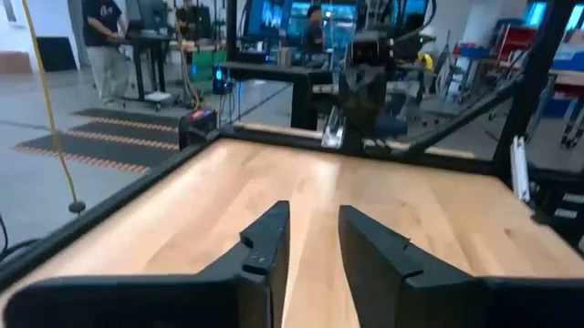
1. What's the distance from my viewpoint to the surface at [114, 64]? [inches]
Roughly 154.1 inches from the viewpoint.
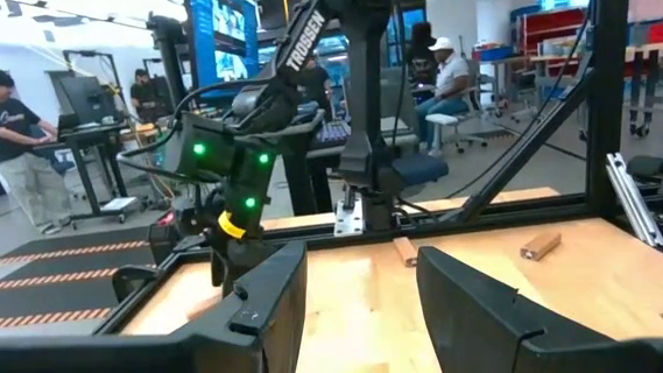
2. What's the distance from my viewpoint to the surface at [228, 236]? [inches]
Roughly 18.0 inches from the viewpoint.
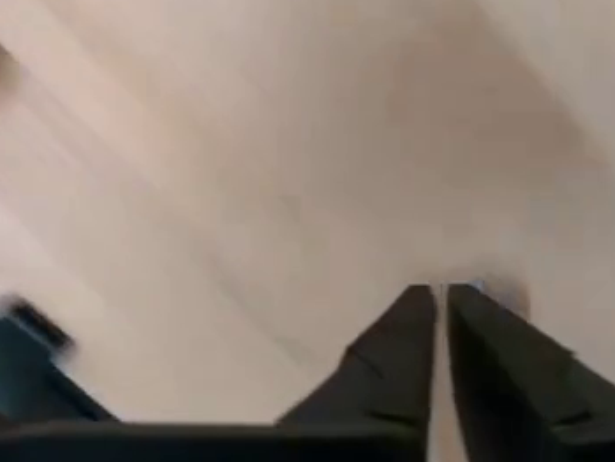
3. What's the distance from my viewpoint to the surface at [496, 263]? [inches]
Roughly 5.3 inches from the viewpoint.
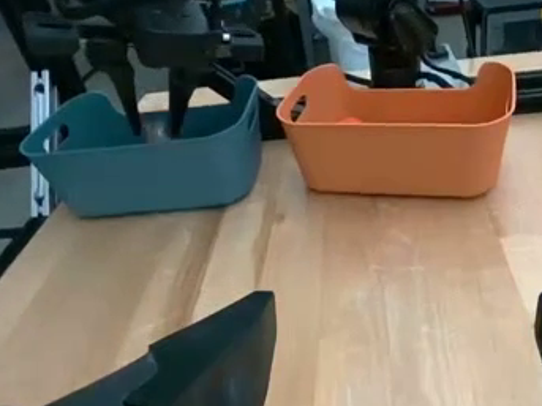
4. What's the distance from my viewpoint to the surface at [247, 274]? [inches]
Roughly 16.1 inches from the viewpoint.
